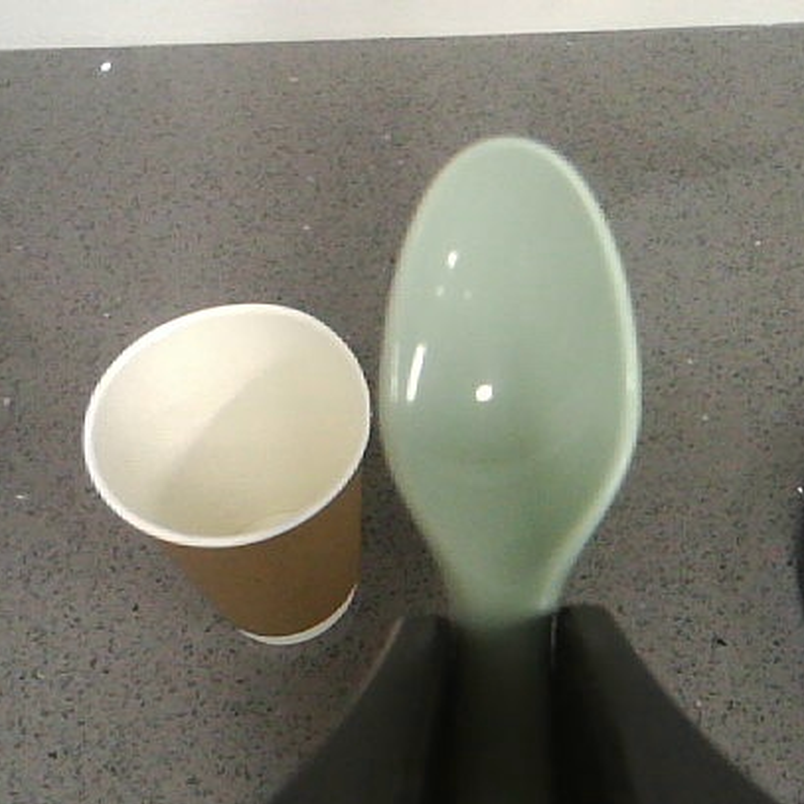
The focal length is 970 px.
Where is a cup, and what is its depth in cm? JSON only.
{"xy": [228, 425], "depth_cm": 35.8}
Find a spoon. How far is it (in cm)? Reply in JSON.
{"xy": [508, 370], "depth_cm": 12.6}
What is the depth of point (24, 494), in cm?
43.0
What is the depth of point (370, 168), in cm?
54.2
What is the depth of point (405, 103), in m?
0.571
